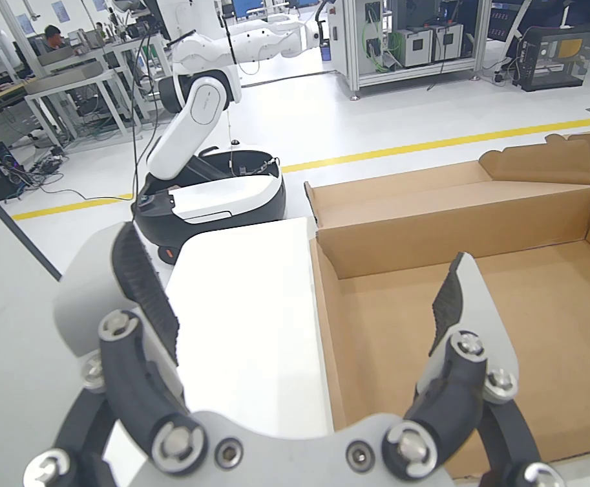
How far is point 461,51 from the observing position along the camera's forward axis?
9.008 feet

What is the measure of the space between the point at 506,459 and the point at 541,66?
329.1cm

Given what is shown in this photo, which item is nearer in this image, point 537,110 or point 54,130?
point 537,110

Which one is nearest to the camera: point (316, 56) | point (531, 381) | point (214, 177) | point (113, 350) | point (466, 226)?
point (113, 350)

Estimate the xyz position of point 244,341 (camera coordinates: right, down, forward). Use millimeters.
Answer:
(-54, 106, 333)

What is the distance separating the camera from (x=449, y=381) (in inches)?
3.00

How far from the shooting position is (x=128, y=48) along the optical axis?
290.7 cm

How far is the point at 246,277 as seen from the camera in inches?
15.65

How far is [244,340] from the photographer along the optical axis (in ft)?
1.095

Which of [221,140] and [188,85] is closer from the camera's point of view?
[188,85]

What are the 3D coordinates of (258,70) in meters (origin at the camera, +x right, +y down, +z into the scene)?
(-0.485, -2.323, 4.060)

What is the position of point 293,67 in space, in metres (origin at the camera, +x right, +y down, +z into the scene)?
(-0.025, -2.264, 3.902)

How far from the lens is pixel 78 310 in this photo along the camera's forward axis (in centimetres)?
8.1

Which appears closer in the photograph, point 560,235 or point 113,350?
point 113,350

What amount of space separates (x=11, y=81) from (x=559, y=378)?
4540 millimetres

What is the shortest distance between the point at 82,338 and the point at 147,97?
4118 millimetres

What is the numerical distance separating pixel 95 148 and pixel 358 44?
2674 millimetres

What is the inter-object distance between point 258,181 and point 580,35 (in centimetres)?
285.0

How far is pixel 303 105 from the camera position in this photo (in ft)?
9.416

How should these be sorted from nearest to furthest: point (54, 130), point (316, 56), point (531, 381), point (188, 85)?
point (531, 381), point (188, 85), point (54, 130), point (316, 56)

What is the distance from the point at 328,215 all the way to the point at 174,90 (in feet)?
3.458

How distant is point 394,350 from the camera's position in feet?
0.931

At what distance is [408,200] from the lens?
431 mm
